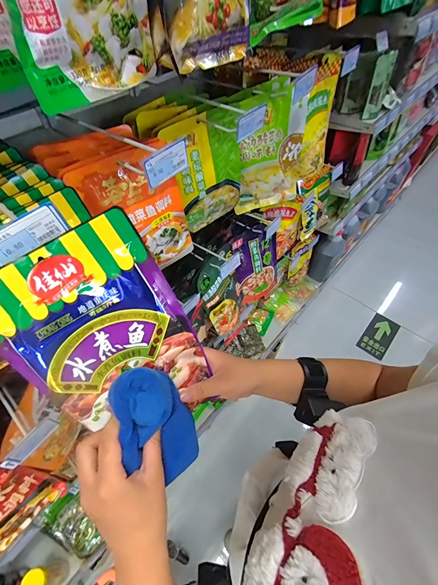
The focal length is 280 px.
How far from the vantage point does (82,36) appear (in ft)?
0.961

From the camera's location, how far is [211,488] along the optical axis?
122.4cm

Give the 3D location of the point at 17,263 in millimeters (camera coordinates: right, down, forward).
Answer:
(-197, -28, 270)

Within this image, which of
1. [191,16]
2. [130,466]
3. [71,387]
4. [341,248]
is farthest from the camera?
[341,248]

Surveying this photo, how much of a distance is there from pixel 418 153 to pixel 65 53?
2530mm

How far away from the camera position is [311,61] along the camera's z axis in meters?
0.764

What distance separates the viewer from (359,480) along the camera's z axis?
21.7 cm

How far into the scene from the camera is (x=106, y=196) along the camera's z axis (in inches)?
19.33

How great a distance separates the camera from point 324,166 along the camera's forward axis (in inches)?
40.50

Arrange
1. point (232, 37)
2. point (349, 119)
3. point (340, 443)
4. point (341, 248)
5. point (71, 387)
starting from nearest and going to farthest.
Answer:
point (340, 443), point (71, 387), point (232, 37), point (349, 119), point (341, 248)

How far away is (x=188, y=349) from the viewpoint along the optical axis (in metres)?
0.333

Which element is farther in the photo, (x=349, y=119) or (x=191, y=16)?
(x=349, y=119)

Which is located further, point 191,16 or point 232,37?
point 232,37

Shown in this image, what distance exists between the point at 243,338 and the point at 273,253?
0.528 metres

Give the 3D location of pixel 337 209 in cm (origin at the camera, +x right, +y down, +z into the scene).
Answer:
(57.0, -39.8, 132.8)

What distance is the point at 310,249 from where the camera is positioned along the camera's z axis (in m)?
1.424

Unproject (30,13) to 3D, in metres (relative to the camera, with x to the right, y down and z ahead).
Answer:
(-0.177, -0.262, 0.260)

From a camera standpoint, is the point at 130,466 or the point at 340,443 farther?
the point at 130,466

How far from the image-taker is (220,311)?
87.1cm

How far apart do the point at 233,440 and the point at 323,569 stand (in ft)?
3.985

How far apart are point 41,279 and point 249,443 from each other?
128.7cm

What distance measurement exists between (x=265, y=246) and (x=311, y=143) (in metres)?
0.333

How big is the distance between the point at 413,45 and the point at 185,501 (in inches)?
73.03
